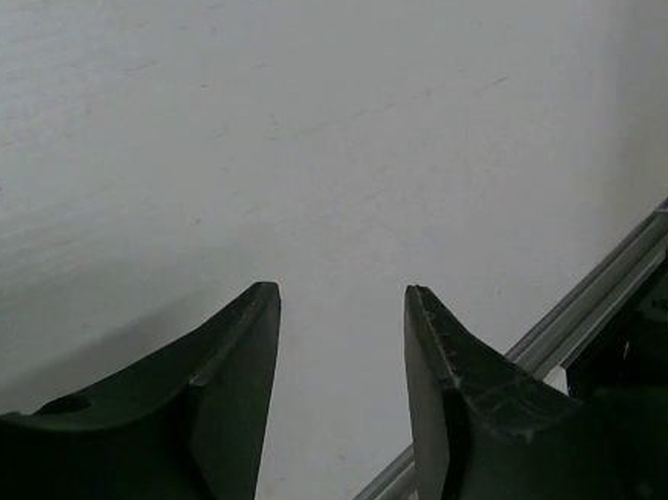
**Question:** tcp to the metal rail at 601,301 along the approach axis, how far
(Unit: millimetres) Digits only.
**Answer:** 162

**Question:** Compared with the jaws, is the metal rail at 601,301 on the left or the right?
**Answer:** right

